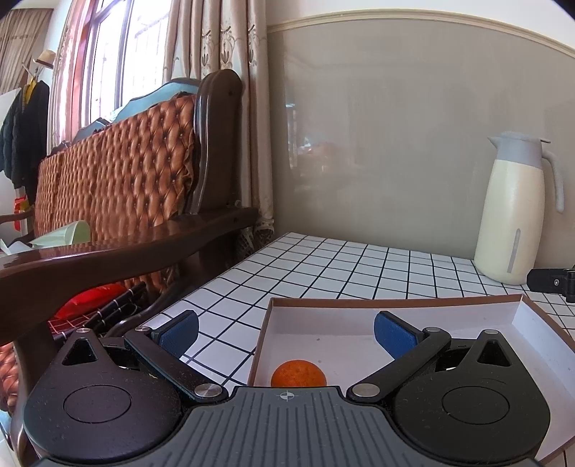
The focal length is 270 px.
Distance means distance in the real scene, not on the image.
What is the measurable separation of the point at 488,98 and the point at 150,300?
883 millimetres

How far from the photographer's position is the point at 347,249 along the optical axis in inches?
21.39

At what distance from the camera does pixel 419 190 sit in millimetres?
526

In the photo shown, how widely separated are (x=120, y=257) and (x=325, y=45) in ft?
2.04

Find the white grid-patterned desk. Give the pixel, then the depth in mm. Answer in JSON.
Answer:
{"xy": [323, 266], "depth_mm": 465}

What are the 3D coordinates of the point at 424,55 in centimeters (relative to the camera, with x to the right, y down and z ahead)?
(30.0, -42.2, 42.0)

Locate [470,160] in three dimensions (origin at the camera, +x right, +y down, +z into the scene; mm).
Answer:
(388, -185, 453)

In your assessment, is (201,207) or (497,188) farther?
(201,207)

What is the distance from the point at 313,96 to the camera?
1.851 ft

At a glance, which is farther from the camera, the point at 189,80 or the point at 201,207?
the point at 189,80

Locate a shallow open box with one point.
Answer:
(394,304)

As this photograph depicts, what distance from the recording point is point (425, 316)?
265mm

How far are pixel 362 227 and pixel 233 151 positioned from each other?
35.7 cm

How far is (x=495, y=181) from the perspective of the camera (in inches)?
14.26

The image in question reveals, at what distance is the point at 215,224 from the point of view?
1.599ft

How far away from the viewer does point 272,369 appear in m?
0.23

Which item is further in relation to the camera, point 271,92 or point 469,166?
point 271,92

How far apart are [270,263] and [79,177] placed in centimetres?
87.9

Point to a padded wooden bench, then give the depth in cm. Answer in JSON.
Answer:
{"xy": [144, 161], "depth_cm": 57.5}

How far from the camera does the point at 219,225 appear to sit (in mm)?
500
